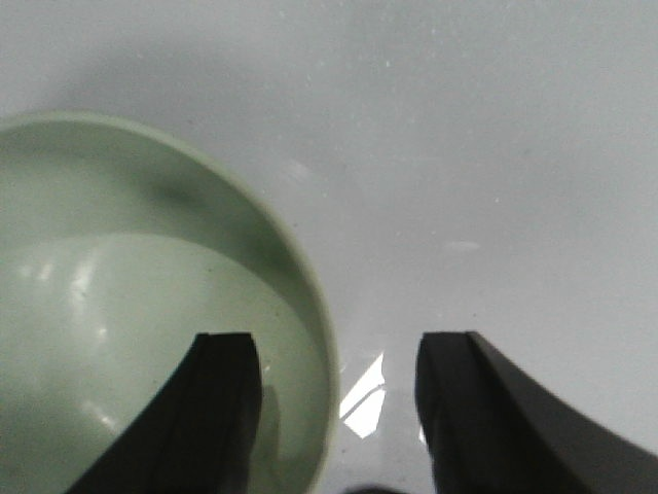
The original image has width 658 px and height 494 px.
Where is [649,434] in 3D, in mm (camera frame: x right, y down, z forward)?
(115, 71, 181)

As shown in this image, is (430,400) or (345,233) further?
(345,233)

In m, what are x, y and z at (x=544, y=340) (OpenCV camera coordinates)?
(0.078, 0.037, 0.182)

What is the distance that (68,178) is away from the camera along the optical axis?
15.4 centimetres

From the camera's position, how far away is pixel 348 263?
0.186 m

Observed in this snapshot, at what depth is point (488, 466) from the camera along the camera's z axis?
0.076 m

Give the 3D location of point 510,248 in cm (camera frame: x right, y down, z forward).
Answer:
(6.5, 0.5, 17.9)

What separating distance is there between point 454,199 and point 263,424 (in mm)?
102

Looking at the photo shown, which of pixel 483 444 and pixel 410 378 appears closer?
pixel 483 444

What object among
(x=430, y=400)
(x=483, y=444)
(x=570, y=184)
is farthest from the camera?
(x=570, y=184)

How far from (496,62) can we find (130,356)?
0.168 meters

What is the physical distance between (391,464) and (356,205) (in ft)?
0.329

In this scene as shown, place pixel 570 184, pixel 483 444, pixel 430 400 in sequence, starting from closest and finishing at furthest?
pixel 483 444, pixel 430 400, pixel 570 184

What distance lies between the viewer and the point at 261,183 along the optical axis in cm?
18.4

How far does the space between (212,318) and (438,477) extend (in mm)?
111

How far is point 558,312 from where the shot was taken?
180 mm

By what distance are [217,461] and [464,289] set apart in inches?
5.04

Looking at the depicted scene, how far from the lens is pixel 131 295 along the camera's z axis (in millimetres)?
186

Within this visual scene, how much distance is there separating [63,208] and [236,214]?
0.055 metres

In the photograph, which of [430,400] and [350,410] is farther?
[350,410]

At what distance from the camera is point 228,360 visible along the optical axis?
0.321ft

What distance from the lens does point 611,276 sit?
0.579 ft

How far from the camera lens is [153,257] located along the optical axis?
18.2cm
